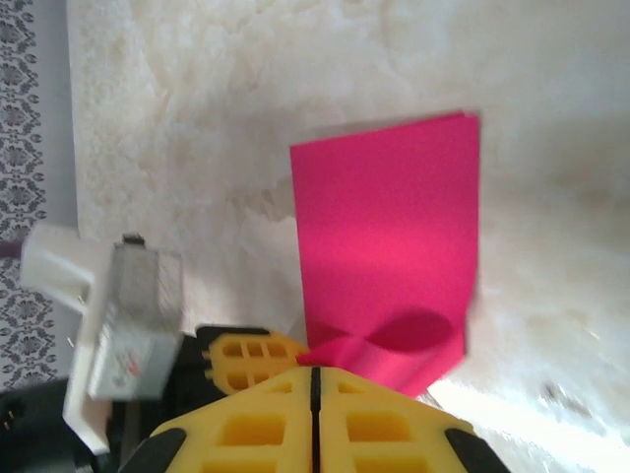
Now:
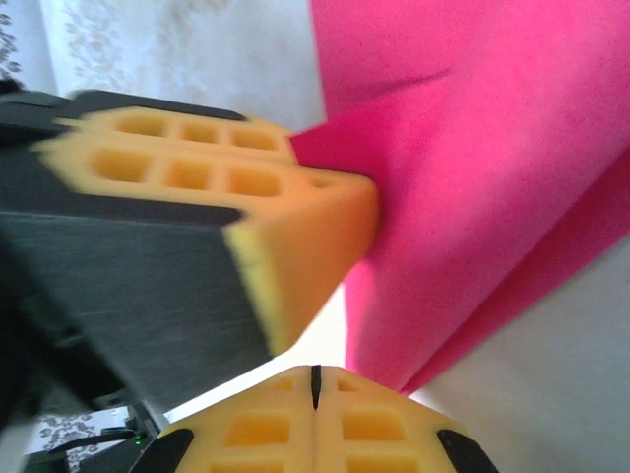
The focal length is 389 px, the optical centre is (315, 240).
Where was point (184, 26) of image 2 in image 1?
[240, 211]
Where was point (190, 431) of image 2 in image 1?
on the gripper
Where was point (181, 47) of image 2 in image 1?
[235, 220]
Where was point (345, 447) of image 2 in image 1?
on the gripper
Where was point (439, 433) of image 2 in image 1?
on the gripper
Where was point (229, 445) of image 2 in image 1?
on the gripper
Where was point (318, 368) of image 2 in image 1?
on the gripper
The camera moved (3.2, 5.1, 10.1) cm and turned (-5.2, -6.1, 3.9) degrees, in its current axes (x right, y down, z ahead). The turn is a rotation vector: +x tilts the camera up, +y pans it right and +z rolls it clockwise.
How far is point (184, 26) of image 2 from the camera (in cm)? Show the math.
In image 1: (240, 211)
Lens distortion: small
Without the rotation = (240, 211) rotated by (5.2, 6.1, -3.9) degrees = (279, 180)
Parallax in y = 180 - 26 = 154 px
Pixels from centre = 180 - 240 = -60 px
Depth = (focal length * move down - pixels from centre * move ahead) / parallax = (389 * 5.1 - (-60) * 10.1) / 154 = (1983.9 - (-606)) / 154 = 2589.9 / 154 = 16.8 cm
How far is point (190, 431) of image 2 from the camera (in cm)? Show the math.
In image 1: it moves with the camera, so can't triangulate
Depth ~ 6.3 cm
